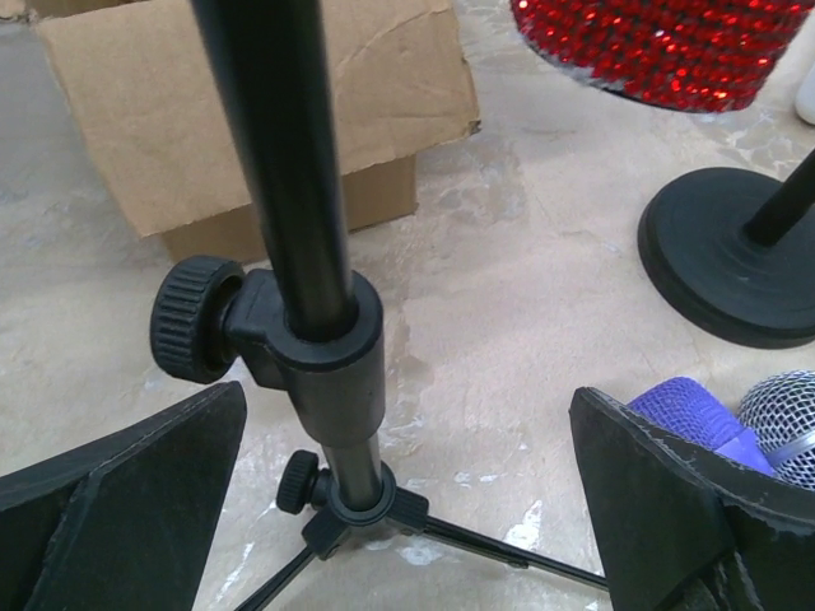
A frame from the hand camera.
Prompt: Is the separation between the tripod stand near (289, 318) and the tool tip below 4cm? Reply YES or NO.
Response: NO

Prompt: Which is nearer the gripper: the round-based stand near (765, 295), or the purple microphone near (675, 406)?
Response: The purple microphone

